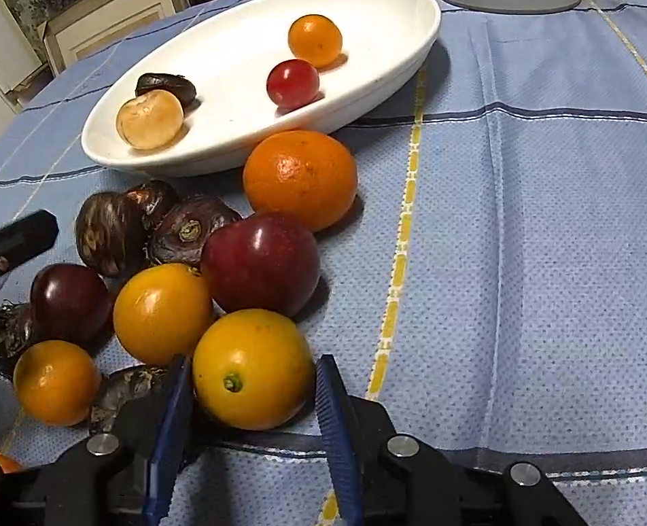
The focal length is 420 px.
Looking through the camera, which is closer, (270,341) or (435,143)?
(270,341)

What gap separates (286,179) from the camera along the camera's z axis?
152 mm

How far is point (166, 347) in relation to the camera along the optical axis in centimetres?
13.3

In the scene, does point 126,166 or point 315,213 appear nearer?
point 315,213

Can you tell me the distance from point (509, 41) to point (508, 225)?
0.171m

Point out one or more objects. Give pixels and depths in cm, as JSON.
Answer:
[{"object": "yellow fruit", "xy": [253, 370], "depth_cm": 10.7}, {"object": "table", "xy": [558, 240], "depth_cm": 13.9}, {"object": "white plate", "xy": [389, 84], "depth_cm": 18.3}]

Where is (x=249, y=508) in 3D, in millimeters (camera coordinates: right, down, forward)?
(-20, 75, 110)

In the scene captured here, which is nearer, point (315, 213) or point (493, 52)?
point (315, 213)

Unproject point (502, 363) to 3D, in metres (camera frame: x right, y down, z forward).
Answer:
(0.056, 0.031, 0.119)

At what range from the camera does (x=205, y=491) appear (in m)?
0.116

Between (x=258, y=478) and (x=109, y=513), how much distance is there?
0.067 metres

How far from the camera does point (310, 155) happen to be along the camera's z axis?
15.4cm

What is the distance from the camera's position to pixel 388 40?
255 mm

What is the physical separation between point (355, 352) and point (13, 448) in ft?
0.534

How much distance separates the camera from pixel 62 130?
0.378 meters

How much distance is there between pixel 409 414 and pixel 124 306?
102 mm

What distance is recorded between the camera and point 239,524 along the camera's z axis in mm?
107

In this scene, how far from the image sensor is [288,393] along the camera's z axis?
0.360 feet
